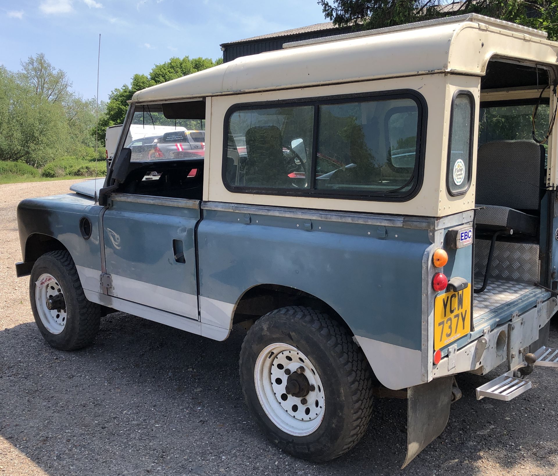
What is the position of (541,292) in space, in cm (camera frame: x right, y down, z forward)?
(182, 38, 355)

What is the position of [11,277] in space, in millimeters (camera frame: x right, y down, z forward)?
(-4111, 613, 7887)

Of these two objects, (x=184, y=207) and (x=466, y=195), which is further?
(x=184, y=207)

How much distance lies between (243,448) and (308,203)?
1619mm

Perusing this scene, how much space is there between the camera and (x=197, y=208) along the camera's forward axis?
11.5ft

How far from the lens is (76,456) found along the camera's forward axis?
10.5ft

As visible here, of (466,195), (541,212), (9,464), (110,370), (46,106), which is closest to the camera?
(466,195)

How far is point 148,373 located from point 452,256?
114 inches

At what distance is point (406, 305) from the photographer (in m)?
2.50

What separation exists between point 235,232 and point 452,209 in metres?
1.32

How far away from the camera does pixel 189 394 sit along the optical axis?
4027 mm

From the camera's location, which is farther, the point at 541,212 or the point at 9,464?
the point at 541,212

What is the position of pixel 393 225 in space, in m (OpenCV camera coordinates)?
(0.57, -0.06, 2.57)

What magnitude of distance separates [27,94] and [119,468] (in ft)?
119

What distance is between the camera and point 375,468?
3.04m

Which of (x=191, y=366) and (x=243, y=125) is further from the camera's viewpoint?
(x=191, y=366)

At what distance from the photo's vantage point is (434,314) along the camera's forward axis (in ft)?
8.13

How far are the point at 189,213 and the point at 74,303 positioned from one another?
68.7 inches

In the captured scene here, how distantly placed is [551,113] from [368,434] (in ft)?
8.50

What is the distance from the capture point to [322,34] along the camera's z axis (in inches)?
891

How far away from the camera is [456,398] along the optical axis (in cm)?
298

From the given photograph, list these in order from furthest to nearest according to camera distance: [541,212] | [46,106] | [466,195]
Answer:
[46,106] > [541,212] > [466,195]

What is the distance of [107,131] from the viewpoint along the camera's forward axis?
6125 millimetres
